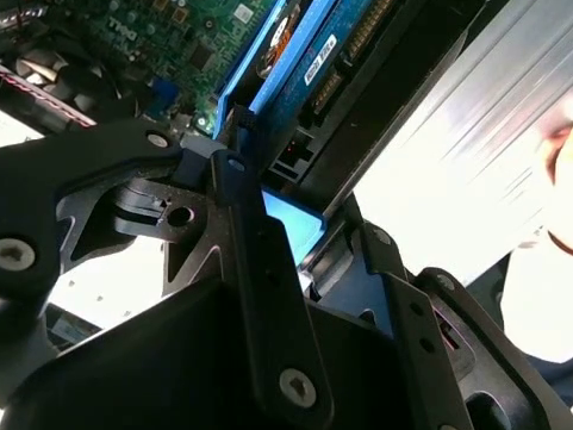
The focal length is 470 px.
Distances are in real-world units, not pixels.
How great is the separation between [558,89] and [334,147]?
0.382 meters

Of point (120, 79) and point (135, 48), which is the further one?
point (135, 48)

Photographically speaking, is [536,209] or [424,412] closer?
[424,412]

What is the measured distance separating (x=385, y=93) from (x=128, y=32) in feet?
1.105

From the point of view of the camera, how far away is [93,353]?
6.4 cm

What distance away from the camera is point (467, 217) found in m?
0.503

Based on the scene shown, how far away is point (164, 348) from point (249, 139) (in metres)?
0.092

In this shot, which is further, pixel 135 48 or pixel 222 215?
pixel 135 48

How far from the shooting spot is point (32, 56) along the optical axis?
307mm

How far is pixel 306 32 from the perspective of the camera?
0.140 meters

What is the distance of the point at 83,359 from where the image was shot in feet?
0.204

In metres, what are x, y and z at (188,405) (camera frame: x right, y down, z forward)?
(-0.013, 0.026, 0.064)

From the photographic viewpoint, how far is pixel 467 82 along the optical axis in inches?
16.75

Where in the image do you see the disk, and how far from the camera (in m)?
[332, 41], 0.126 m

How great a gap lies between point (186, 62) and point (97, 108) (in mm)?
125

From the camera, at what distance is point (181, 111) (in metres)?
0.423

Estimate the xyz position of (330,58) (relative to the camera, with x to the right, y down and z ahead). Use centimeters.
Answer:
(1.2, -4.2, 12.5)

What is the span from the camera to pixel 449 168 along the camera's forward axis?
47.3 centimetres
